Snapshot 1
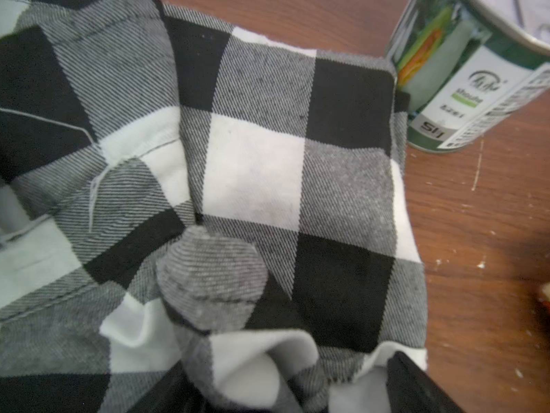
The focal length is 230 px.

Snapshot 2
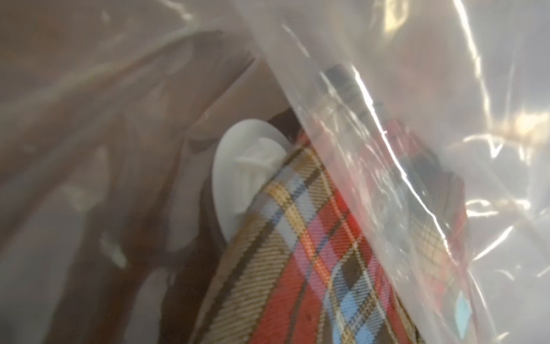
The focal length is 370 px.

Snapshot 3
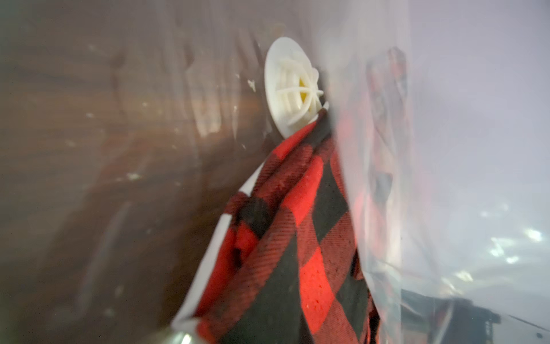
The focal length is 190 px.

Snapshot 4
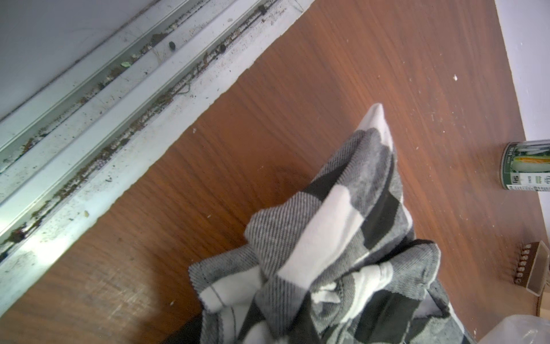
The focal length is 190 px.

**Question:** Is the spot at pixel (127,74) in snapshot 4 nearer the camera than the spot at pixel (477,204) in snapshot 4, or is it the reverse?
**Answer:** the spot at pixel (127,74) in snapshot 4

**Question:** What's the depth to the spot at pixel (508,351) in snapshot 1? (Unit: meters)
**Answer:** 0.107 m

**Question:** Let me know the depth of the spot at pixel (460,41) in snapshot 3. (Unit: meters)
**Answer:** 0.408 m

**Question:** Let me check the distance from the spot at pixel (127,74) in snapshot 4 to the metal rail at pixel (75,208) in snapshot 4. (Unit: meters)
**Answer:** 0.072 m

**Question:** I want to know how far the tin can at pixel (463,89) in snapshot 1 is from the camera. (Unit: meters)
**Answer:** 0.099 m

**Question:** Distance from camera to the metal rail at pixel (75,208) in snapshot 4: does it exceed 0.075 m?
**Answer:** yes

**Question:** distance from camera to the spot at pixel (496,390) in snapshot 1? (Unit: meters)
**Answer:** 0.102 m

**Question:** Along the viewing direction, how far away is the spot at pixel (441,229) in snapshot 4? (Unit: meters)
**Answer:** 0.249 m

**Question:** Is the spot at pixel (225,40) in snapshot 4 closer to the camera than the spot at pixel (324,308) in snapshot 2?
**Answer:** no

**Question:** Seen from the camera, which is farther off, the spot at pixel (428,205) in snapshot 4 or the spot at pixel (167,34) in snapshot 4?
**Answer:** the spot at pixel (428,205) in snapshot 4

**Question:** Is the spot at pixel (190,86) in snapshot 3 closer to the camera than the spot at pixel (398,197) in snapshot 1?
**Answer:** yes

